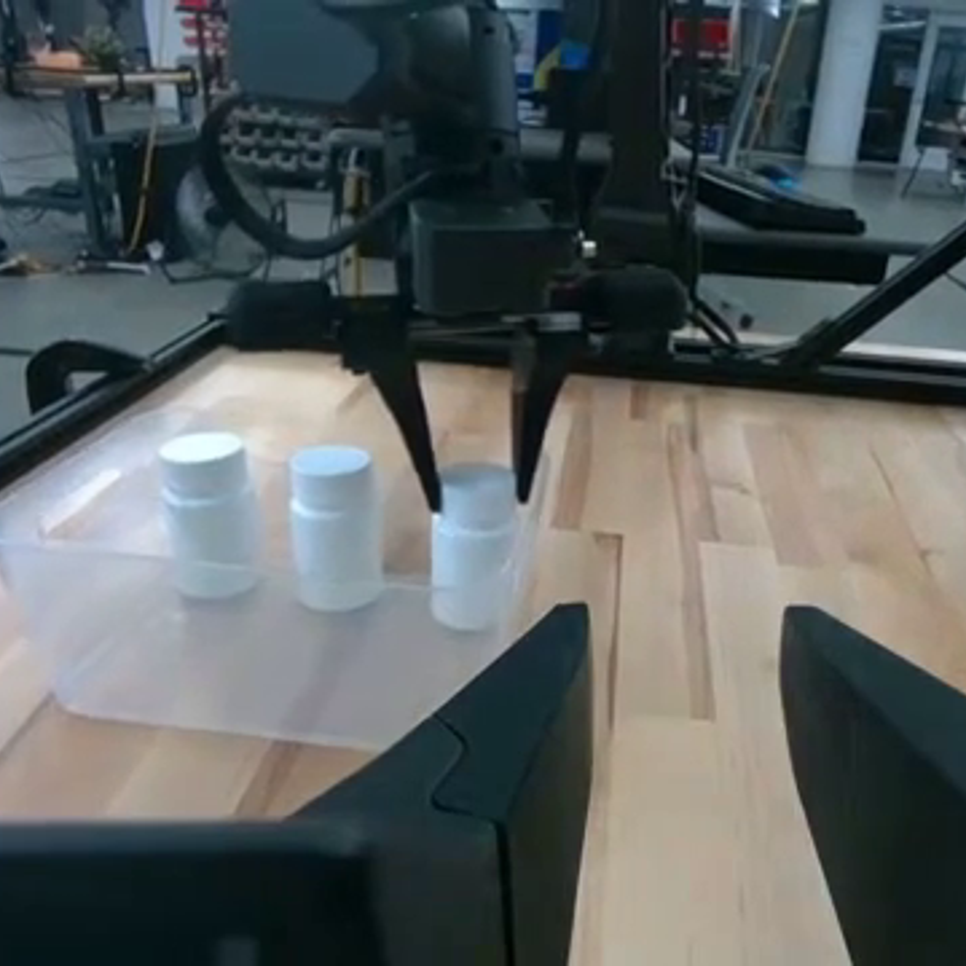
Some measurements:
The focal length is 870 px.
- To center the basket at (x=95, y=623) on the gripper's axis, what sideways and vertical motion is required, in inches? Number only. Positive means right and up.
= -7.8, -3.8
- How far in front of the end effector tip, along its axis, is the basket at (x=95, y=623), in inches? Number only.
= 7.1
